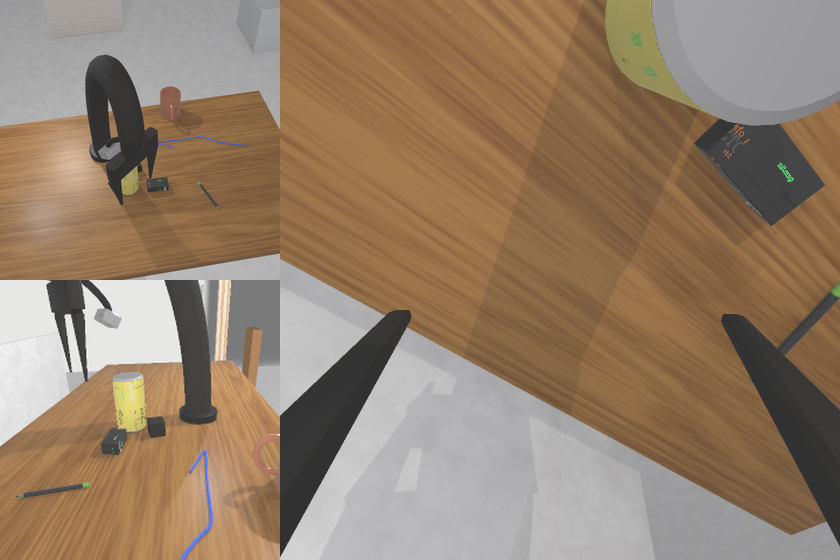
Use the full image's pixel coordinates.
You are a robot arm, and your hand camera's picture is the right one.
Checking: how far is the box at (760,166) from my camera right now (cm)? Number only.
19.3
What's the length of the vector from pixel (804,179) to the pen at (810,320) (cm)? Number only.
12.7
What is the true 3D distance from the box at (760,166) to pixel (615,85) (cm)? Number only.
9.0
